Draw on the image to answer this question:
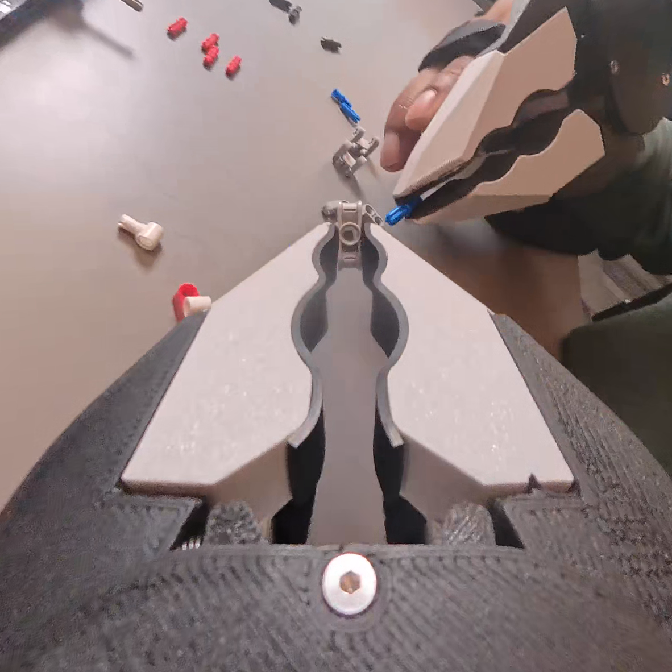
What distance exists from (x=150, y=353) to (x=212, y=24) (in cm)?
24.6

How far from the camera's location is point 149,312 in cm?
17.1

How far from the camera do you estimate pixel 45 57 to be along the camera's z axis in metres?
0.181

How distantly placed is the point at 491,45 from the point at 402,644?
18.1 cm

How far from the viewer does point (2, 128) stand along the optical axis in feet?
0.534

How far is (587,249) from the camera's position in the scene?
392 mm

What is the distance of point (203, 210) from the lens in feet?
0.653

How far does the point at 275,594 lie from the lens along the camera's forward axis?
54 millimetres

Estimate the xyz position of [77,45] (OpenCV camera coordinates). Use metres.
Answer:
(-0.115, -0.131, 0.191)

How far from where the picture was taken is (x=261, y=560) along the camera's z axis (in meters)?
0.057

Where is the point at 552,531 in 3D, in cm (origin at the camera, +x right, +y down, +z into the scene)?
(2.8, 2.4, 6.2)

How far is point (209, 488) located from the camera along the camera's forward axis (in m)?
0.068

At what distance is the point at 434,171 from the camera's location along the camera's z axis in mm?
151

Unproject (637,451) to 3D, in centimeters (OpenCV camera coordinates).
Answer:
(4.6, 1.6, 7.1)
